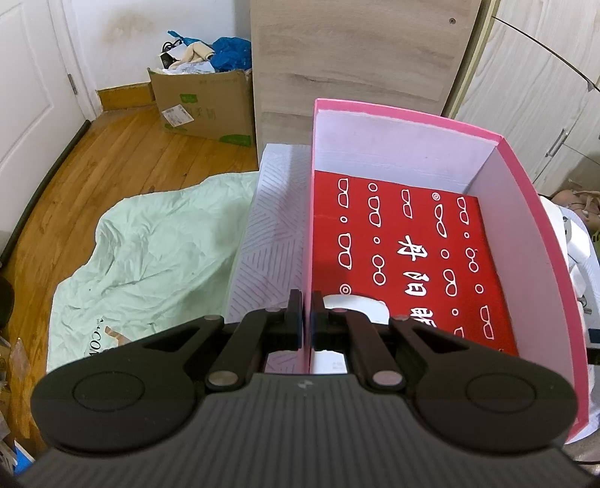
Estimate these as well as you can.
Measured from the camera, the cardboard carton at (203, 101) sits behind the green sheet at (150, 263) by 5.0 in.
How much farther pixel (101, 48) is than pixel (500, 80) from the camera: 12.3 in.
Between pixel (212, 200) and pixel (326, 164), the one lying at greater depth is pixel (212, 200).
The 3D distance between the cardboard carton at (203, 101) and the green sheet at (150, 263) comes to 18.7 in.
